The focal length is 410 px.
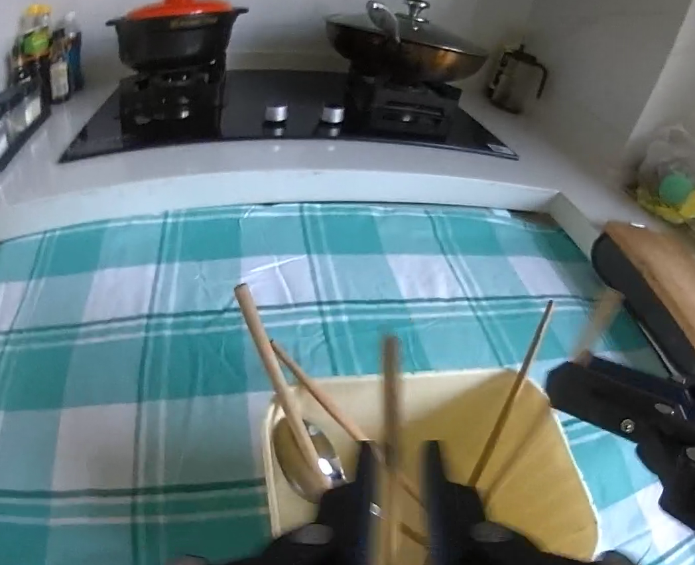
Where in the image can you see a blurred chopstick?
(390, 402)

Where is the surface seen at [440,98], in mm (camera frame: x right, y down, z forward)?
(163, -355, 711)

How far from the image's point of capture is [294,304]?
1.346 ft

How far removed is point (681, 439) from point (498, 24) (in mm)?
1166

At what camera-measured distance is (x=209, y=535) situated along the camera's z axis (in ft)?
0.77

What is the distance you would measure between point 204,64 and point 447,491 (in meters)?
0.75

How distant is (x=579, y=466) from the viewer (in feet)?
1.02

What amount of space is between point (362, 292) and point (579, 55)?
840 millimetres

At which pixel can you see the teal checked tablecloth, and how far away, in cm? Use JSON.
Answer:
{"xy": [100, 375], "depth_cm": 31.5}

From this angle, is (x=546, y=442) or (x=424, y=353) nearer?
(x=546, y=442)

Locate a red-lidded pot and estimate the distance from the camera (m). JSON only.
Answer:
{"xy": [176, 30], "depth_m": 0.527}

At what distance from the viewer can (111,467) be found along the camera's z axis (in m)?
0.26

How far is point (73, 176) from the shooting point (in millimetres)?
453

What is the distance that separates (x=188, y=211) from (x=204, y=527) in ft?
1.23

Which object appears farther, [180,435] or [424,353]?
[424,353]

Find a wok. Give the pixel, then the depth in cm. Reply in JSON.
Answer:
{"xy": [408, 46], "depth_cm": 58.5}

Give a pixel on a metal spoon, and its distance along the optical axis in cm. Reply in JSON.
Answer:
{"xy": [290, 460], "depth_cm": 18.0}

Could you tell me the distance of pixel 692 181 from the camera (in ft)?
1.88

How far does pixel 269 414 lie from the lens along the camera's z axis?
18.5cm

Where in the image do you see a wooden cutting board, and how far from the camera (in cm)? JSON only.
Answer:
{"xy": [684, 295], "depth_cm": 43.0}

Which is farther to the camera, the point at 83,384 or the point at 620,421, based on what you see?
the point at 83,384

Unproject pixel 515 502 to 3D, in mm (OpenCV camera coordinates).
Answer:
(97, 127, 200)

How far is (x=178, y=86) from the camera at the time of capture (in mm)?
611
